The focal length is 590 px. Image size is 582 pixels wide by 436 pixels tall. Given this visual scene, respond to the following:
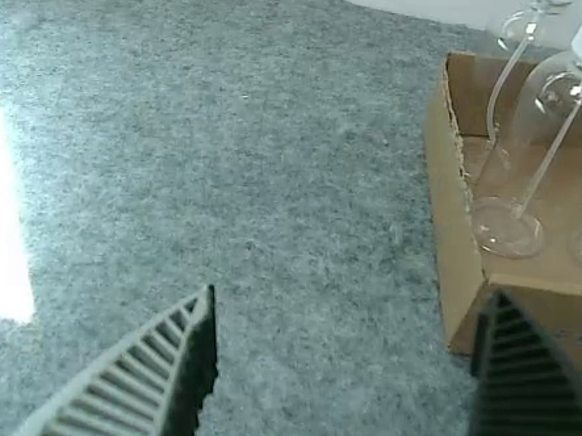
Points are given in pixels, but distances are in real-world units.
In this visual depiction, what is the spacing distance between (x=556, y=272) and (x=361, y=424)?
129 millimetres

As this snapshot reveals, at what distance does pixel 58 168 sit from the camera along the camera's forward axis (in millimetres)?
308

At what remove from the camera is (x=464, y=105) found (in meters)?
0.34

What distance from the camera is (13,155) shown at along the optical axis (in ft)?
1.02

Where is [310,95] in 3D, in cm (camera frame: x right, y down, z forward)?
(1.2, -7.8, 37.3)

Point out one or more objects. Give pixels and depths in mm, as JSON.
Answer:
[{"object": "cardboard box", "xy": [569, 327], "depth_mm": 227}]

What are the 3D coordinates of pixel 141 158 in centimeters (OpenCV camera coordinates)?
(-8.1, -3.2, 32.0)

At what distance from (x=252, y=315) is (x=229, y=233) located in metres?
0.05

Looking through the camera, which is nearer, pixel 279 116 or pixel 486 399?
pixel 486 399

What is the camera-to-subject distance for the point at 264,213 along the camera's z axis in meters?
0.30

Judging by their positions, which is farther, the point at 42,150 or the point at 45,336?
the point at 42,150

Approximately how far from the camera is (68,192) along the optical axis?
0.976ft

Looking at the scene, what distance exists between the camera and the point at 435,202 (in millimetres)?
303

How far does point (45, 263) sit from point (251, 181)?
0.11 metres

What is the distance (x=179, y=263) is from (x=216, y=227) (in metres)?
0.03

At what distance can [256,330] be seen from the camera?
25.3 centimetres

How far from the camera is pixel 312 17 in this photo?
17.22 inches
